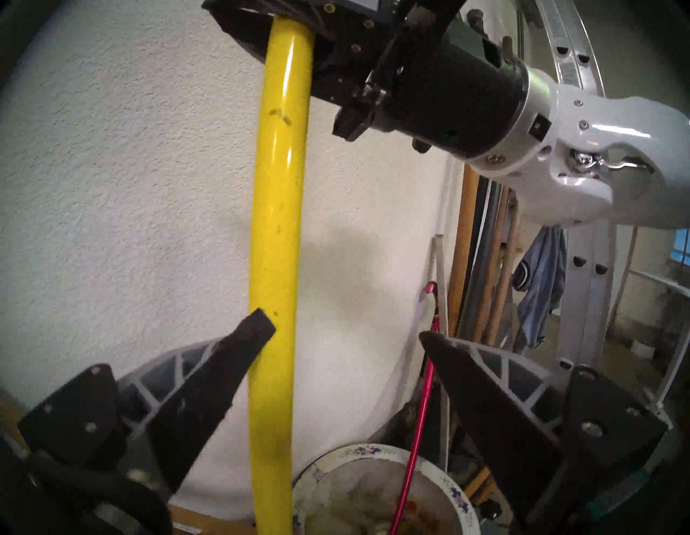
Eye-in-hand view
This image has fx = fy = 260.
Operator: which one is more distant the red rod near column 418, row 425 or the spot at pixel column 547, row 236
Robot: the spot at pixel column 547, row 236
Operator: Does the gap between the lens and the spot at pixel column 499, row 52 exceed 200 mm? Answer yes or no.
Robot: no
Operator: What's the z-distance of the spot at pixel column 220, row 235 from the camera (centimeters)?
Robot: 26.2 cm
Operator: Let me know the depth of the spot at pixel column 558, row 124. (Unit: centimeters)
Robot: 13.0 cm
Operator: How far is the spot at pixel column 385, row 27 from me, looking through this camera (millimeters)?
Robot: 104 mm
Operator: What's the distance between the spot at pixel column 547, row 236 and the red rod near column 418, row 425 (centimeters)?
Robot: 105.2 cm
